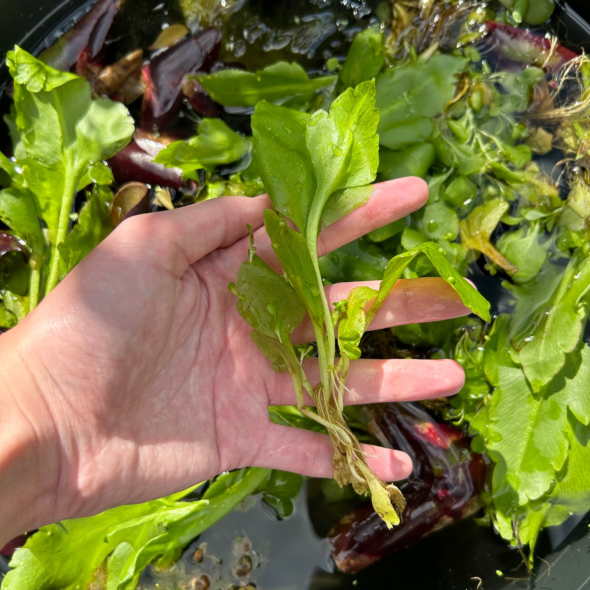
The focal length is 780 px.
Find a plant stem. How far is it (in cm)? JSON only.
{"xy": [328, 324], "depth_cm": 29.9}
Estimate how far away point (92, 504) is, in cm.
29.7
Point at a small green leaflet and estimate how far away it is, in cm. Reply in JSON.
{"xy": [263, 85], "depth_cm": 34.7}
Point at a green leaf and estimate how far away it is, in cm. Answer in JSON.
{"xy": [58, 144], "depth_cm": 34.4}
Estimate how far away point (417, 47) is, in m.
0.37
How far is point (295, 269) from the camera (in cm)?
28.9
